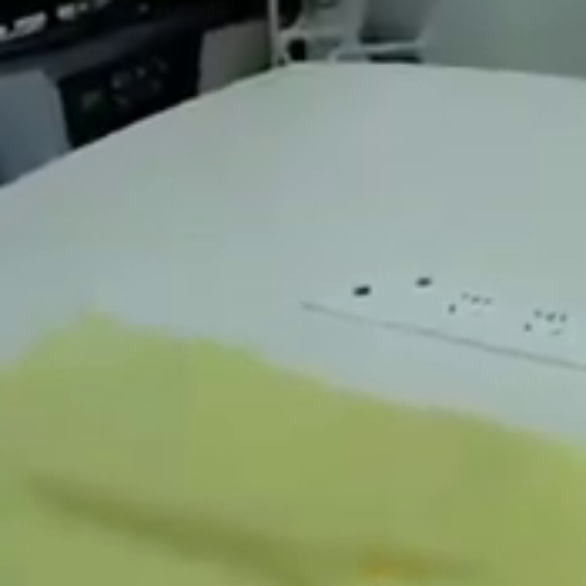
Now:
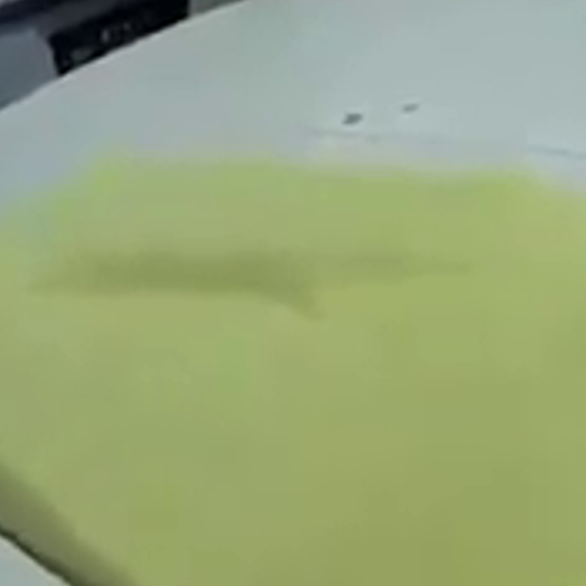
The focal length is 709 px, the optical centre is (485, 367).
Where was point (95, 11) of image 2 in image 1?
[106, 56]
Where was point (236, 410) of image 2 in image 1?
out of view
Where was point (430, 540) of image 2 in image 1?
out of view
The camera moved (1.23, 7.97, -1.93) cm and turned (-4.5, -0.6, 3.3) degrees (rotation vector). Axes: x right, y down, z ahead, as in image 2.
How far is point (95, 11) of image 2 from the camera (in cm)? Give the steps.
Match in image 1: (106, 56)
Lens distortion: too large to triangulate
Depth ≈ 173.0 cm
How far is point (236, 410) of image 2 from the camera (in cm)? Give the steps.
Match in image 1: out of view, so can't triangulate
Depth ≈ 18.4 cm
